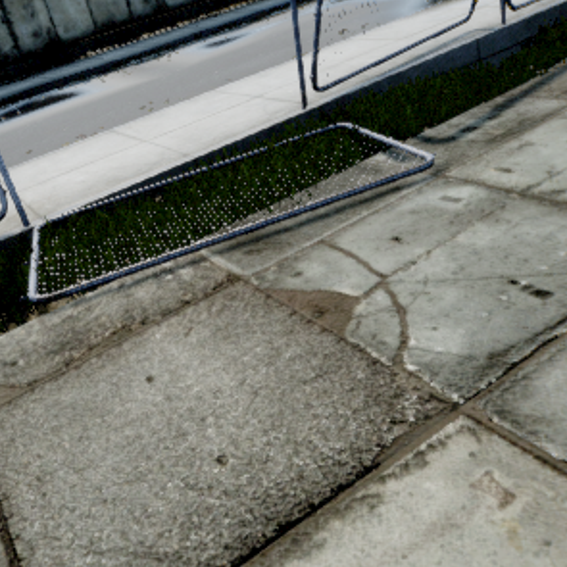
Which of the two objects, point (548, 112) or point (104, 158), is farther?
point (104, 158)

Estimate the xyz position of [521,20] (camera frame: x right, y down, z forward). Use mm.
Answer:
(3562, -3969, 9572)

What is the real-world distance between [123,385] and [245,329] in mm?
813

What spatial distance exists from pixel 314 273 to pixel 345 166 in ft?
7.04

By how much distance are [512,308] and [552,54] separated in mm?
5869

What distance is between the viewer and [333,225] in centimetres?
486

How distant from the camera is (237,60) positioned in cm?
1331

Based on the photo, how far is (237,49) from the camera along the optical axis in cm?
1465

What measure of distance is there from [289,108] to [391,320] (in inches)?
206

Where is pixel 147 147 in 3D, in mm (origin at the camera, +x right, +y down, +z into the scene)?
(-1835, -1813, 8100)

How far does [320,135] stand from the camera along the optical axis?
6909 mm

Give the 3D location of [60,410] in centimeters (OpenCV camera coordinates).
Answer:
(-131, 74, 352)

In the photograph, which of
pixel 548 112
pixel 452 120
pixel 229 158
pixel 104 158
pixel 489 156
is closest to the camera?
pixel 489 156

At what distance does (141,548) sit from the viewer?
2.57 metres

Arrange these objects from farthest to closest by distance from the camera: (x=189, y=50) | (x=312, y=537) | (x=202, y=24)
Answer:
1. (x=202, y=24)
2. (x=189, y=50)
3. (x=312, y=537)

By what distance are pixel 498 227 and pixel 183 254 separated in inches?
91.7

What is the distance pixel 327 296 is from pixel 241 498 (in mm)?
1616

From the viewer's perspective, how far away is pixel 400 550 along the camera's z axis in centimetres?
234

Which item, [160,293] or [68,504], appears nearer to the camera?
[68,504]

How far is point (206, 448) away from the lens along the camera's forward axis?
3.01 meters

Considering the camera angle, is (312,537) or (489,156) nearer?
(312,537)

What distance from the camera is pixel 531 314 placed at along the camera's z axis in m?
3.41

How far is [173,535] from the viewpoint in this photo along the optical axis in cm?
260
